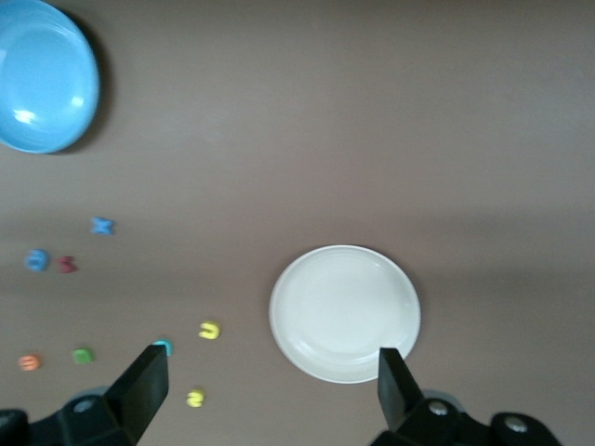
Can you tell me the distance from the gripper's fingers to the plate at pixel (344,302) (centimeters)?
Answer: 34.7 cm
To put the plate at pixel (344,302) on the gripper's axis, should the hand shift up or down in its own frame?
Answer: down
